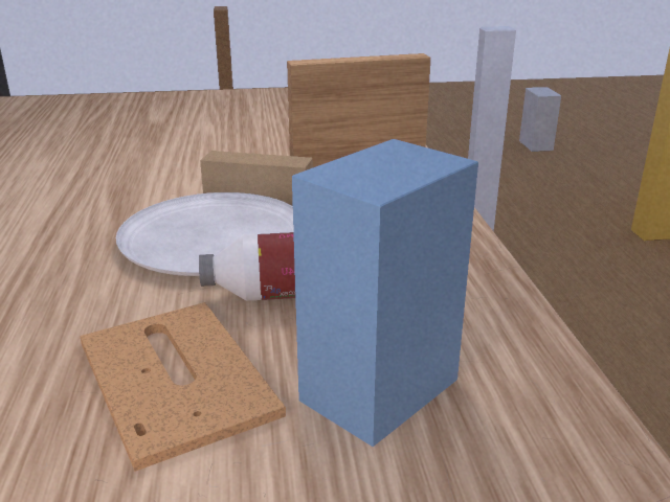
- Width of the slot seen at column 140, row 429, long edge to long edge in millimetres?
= 6
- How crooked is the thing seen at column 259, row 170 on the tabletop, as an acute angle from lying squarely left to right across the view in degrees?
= 12
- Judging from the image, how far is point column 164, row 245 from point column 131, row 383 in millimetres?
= 254
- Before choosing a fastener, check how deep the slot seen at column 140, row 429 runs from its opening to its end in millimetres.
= 7
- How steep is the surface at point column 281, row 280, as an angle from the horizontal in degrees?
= 88
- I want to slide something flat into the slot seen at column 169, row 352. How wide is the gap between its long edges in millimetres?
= 19
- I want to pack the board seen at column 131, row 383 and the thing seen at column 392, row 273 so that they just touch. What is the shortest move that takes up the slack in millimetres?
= 16
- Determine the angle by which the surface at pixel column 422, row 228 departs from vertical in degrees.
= 0
